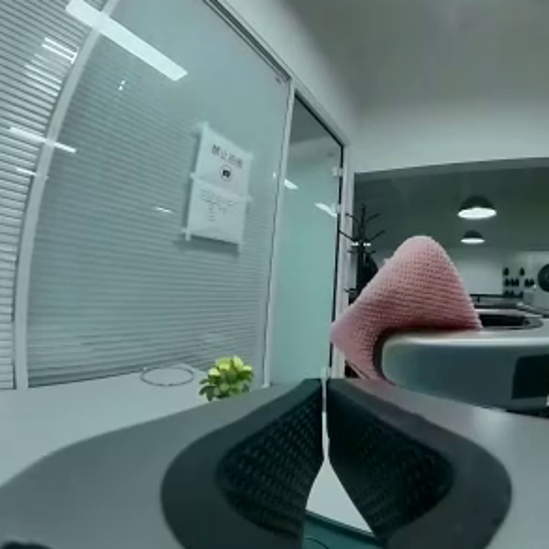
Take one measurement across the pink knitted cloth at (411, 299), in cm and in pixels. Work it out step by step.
Actual size ≈ 6.9 cm
Endpoints: (332, 339), (458, 276)
Size in the image = √((458 - 332)² + (339 - 276)²) = 141 px
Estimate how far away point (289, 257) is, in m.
1.762
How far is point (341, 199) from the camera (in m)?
2.378
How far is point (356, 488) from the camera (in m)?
0.082
